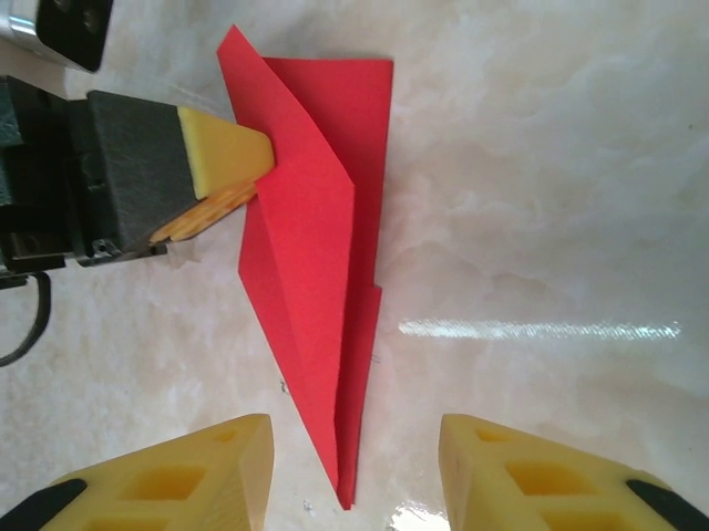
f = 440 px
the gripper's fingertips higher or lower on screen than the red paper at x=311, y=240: lower
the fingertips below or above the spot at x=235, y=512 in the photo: above
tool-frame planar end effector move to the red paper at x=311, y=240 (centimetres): 1.8 left and 0.6 up
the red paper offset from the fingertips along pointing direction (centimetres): 9.8
